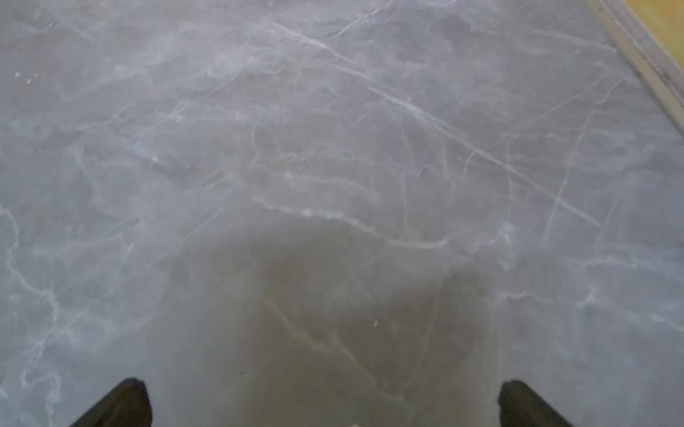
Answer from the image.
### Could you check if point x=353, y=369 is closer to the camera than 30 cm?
Yes

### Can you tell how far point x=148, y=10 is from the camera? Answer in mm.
206 mm

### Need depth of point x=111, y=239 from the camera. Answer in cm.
15.5 cm

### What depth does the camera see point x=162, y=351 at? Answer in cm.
14.0 cm

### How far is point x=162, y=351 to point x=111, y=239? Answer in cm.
5.2 cm

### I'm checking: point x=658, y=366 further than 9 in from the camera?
No

